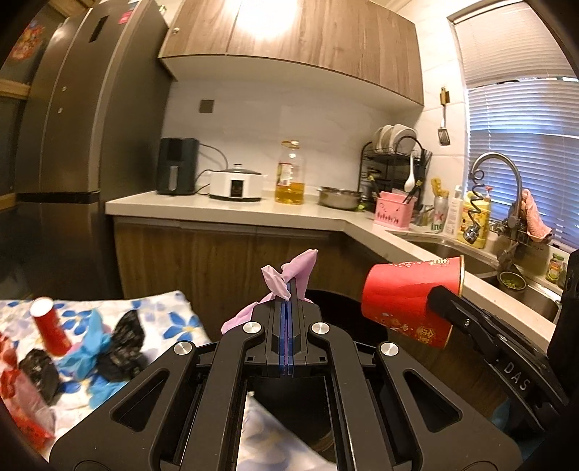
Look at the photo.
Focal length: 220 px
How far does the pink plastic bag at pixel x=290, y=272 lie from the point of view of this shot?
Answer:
Its depth is about 117 millimetres.
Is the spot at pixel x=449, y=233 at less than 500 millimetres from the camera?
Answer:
no
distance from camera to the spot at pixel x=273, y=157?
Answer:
Close to 1291 millimetres.
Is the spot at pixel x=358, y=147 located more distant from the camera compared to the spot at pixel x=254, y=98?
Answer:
yes
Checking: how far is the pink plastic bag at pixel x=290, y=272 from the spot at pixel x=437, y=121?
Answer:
Best guess: 1335 millimetres.
